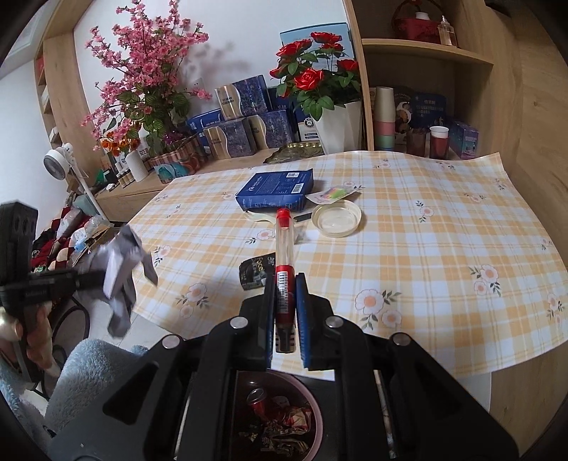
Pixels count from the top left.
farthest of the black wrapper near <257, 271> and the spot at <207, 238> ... The spot at <207, 238>.
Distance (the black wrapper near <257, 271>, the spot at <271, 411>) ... 15 inches.
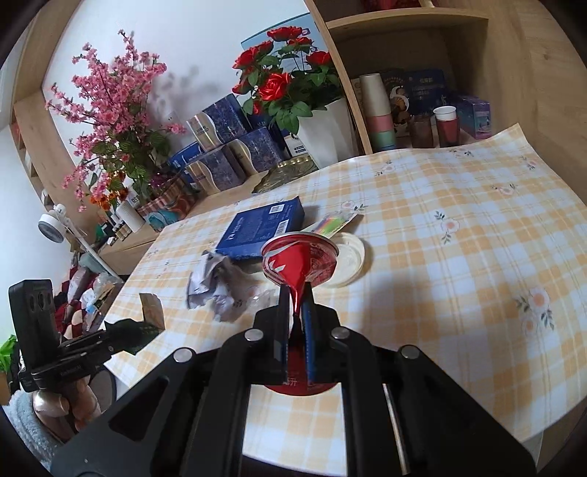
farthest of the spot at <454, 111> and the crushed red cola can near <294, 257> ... The spot at <454, 111>.
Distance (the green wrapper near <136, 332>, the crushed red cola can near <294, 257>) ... 7 inches.
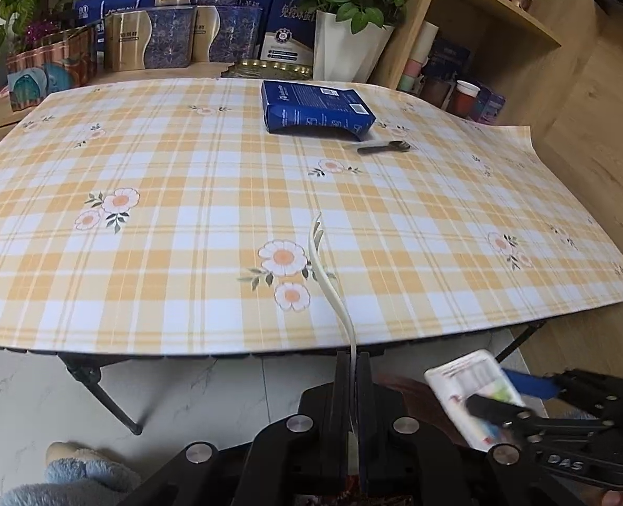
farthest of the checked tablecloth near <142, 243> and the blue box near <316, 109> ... The blue box.
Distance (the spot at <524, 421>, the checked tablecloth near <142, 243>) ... 12 inches.
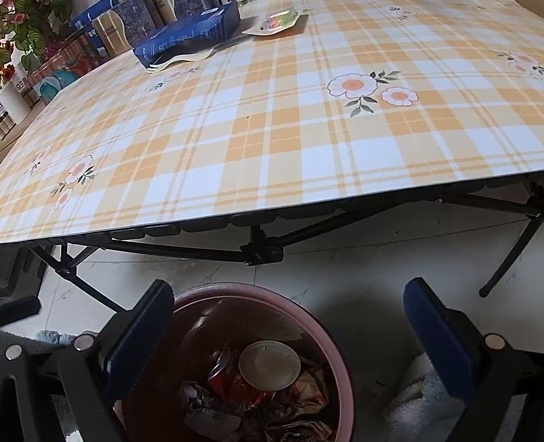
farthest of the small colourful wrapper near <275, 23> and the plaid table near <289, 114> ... The small colourful wrapper.
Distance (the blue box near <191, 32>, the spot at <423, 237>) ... 25 inches.
